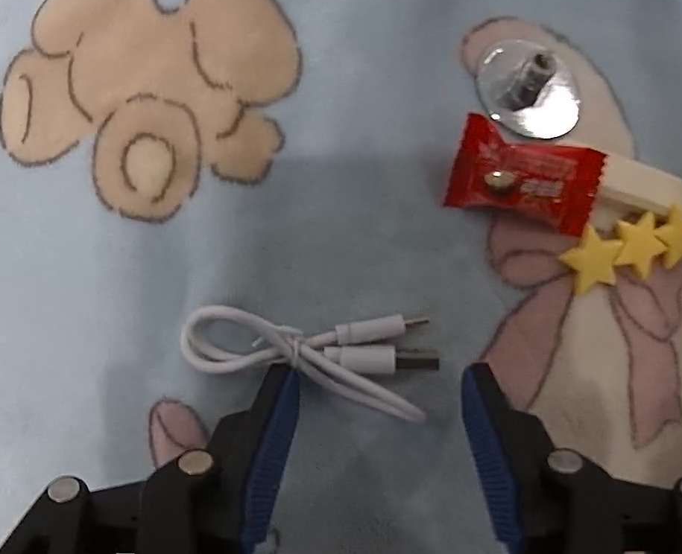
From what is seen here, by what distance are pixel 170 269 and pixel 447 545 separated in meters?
0.123

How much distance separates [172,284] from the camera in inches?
4.94

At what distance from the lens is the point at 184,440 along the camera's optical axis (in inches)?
4.86

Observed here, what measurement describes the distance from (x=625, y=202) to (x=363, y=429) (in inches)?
4.42

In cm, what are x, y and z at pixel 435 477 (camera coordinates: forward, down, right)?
(13.0, 6.2, 2.8)

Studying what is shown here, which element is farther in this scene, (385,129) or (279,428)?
(385,129)

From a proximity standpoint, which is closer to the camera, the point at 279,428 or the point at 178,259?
the point at 279,428

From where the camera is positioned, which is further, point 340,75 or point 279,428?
point 340,75

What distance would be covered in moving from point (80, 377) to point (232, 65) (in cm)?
10.7

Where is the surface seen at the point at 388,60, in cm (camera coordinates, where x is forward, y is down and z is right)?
(13.2, -6.8, 1.4)

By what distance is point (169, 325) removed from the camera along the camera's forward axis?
0.125 meters

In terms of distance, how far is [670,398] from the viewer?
13.4 centimetres

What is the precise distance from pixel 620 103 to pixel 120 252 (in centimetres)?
17.7

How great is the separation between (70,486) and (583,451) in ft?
0.488

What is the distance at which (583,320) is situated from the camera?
134 millimetres

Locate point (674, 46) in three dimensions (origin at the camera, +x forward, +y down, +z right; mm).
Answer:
(138, -98, 140)

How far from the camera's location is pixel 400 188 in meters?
0.132

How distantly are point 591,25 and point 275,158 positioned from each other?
0.129 metres

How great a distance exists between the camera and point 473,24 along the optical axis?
13.4cm

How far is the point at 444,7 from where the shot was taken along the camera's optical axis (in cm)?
13.3

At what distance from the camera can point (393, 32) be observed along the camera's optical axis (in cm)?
13.2
